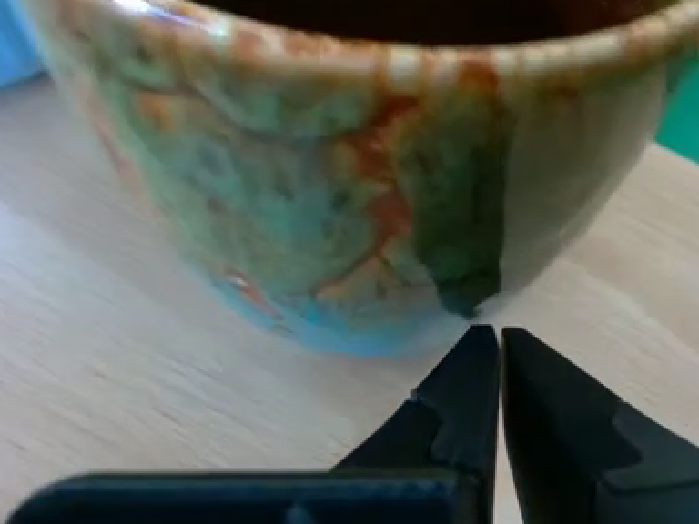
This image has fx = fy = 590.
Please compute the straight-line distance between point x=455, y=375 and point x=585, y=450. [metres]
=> 0.024m
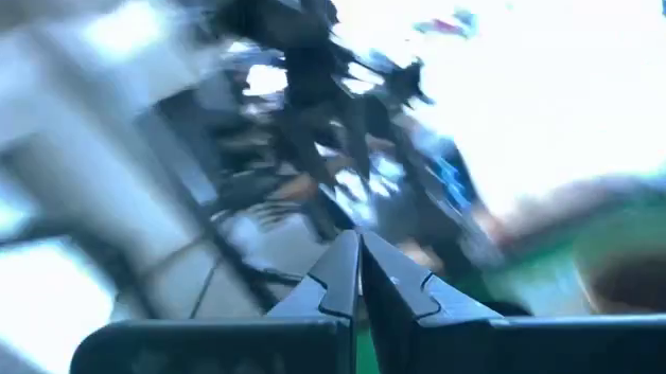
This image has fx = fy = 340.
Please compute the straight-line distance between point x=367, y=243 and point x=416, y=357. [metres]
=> 0.036m
